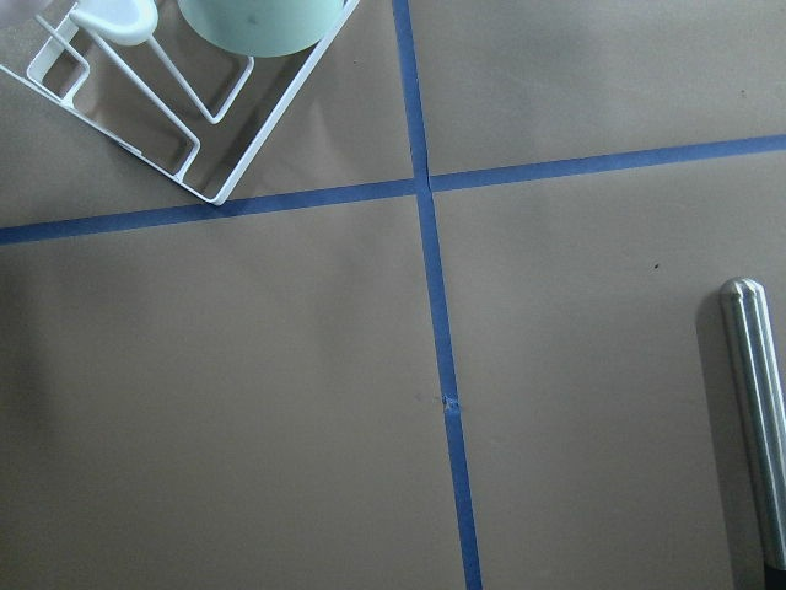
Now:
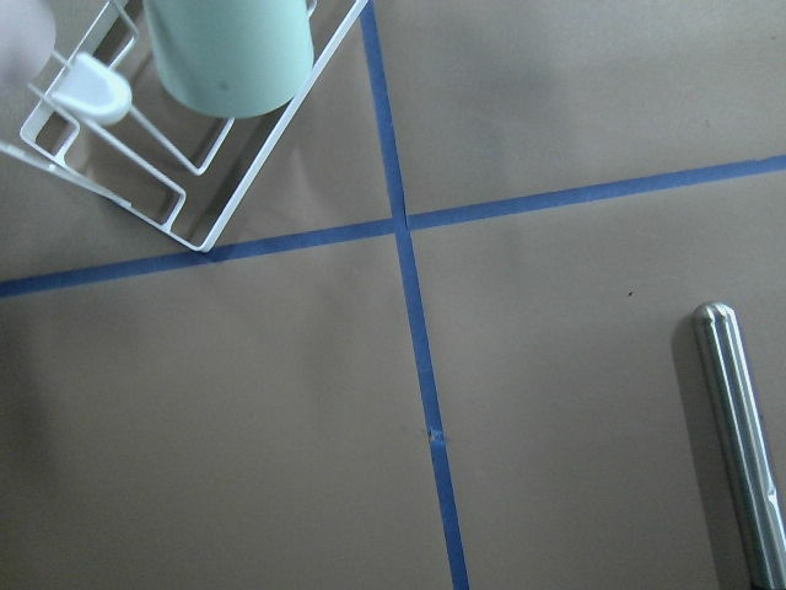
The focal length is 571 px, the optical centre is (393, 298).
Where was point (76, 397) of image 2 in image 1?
[79, 352]
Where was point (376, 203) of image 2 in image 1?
[398, 162]
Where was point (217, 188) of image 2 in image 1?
[233, 139]
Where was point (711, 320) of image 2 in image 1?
[739, 295]
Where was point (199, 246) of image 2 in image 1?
[212, 198]
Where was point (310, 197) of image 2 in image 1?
[329, 152]
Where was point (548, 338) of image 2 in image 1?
[570, 309]
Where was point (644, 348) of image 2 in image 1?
[667, 323]
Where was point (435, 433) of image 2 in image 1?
[450, 401]
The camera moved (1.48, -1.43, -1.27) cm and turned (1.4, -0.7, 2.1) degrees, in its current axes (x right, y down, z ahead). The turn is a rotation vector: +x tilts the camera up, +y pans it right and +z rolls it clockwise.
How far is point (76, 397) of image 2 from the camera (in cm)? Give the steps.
Same point in image 1: (79, 352)
Lens distortion: small
With the camera's turn undone = (79, 352) rotated by (-1.4, 0.7, -2.1) degrees = (90, 377)
Shift in y = 377 - 397 = -20 px
Pixels from centre = 377 - 298 = 79 px
Depth = (focal length * move down - pixels from centre * move ahead) / shift = (571 * (-1.43) - 79 * (-1.27)) / (-20) = (-816.53 - (-100.33)) / (-20) = -716.2 / (-20) = 35.8 cm
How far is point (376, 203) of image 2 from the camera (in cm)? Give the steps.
Same point in image 1: (398, 162)
Lens distortion: small
With the camera's turn undone = (398, 162) rotated by (-1.4, 0.7, -2.1) degrees = (400, 176)
Shift in y = 176 - 203 = -27 px
Pixels from centre = 176 - 298 = -122 px
Depth = (focal length * move down - pixels from centre * move ahead) / shift = (571 * (-1.43) - (-122) * (-1.27)) / (-27) = (-816.53 - 154.94) / (-27) = -971.47 / (-27) = 36.0 cm
